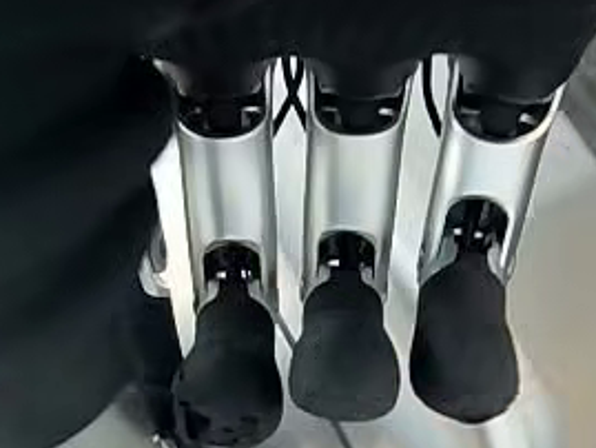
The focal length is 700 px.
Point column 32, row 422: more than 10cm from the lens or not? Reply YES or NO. NO
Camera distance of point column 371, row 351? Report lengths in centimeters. 12cm
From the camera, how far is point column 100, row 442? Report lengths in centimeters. 10cm
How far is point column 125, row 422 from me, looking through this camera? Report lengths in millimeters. 97mm
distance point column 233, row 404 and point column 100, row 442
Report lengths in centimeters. 2cm
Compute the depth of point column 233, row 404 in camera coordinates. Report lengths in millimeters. 105mm
